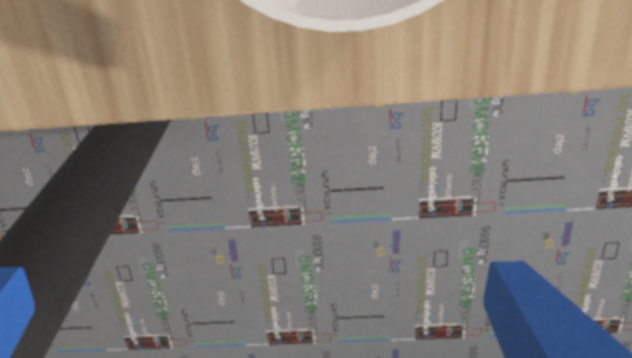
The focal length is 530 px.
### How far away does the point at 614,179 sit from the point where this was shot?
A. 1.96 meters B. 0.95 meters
B. 0.95 meters

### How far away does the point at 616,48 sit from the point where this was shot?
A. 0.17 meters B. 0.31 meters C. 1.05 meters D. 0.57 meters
A. 0.17 meters

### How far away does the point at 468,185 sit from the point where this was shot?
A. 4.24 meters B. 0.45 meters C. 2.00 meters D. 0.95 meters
D. 0.95 meters

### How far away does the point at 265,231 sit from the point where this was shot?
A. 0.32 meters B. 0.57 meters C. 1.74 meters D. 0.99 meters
D. 0.99 meters

